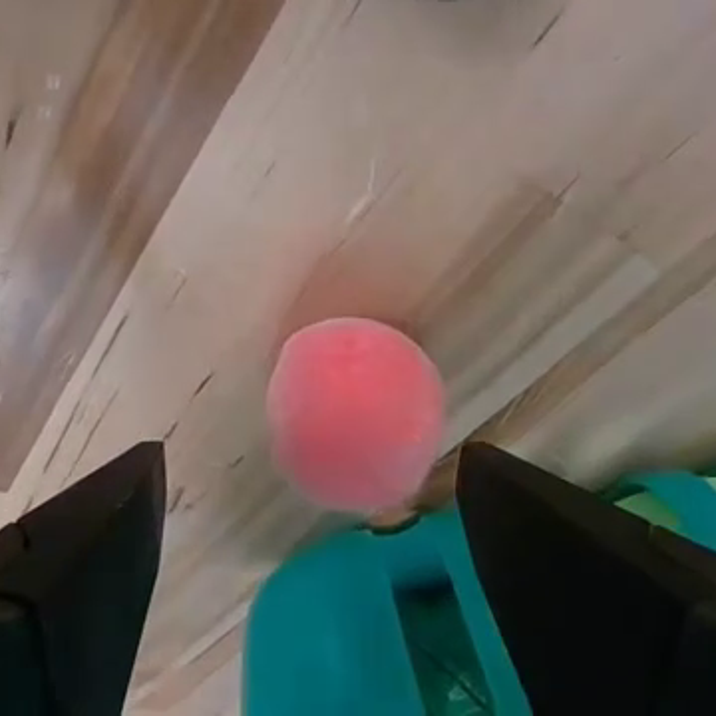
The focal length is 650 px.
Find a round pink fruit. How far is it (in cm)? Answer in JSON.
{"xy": [357, 410], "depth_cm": 10.1}
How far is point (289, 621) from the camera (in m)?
0.156
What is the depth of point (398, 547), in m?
0.175
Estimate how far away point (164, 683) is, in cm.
25.3
